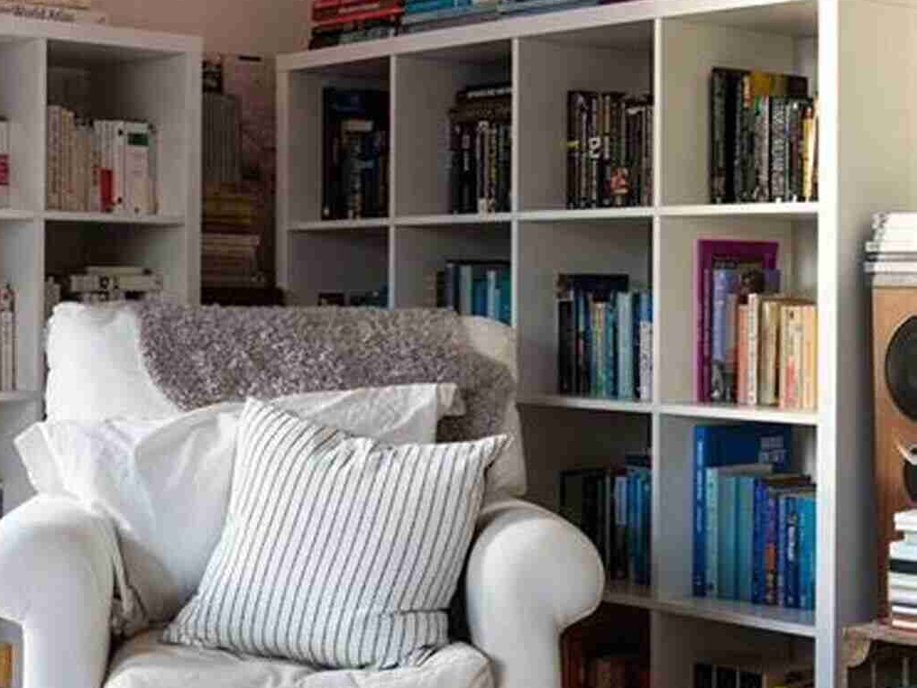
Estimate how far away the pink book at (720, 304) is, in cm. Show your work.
Endpoints: (732, 239), (727, 403)
True size ≈ 31.2 cm
Size in pixels = √((732 − 727)² + (403 − 239)²) = 164 px
Focal length ≈ 2010 px
Depth = focal length × true size ÷ size in pixels = 2010 × 31.2 ÷ 164 = 382.4 cm
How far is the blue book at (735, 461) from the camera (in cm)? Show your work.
Endpoints: (707, 424), (706, 594)
True size ≈ 32.7 cm
Size in pixels = √((707 − 706)² + (594 − 424)²) = 170 px
Depth = focal length × true size ÷ size in pixels = 2010 × 32.7 ÷ 170 = 386.6 cm
